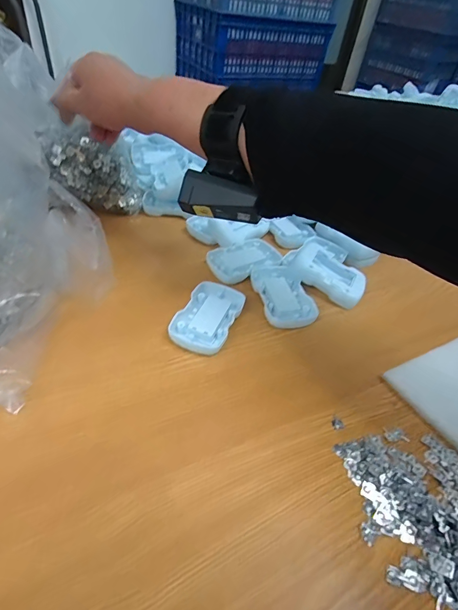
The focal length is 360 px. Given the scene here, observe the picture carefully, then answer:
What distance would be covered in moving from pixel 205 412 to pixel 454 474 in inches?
7.86

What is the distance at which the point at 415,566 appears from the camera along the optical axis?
23.0 centimetres

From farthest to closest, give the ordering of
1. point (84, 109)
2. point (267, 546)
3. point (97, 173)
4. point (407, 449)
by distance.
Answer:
point (97, 173) > point (84, 109) > point (407, 449) > point (267, 546)

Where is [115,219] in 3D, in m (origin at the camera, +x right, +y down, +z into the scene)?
(-0.159, -0.119, 0.498)

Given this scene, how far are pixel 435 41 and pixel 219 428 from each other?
2.670 m

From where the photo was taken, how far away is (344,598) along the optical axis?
0.213 metres

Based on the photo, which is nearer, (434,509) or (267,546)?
(267,546)

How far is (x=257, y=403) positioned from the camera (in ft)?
1.005

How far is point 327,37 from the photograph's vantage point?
79.99 inches

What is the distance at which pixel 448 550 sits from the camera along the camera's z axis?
23.8cm

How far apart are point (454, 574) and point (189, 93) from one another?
390mm

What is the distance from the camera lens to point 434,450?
0.295 metres

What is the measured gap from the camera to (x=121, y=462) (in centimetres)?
25.3

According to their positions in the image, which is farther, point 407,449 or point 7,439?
point 407,449

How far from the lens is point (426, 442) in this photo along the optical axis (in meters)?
0.299

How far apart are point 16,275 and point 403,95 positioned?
1.090m

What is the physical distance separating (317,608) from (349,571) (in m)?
0.030

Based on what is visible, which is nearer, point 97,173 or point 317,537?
point 317,537

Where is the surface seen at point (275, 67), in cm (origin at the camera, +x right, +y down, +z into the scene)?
(26.8, -138.4, 211.7)

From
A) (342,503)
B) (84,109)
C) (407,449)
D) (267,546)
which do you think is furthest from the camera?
(84,109)

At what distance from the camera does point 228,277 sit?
41.3 cm

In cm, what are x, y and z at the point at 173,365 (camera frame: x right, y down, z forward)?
(-5.1, 5.5, 32.3)

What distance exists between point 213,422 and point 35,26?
8.516ft
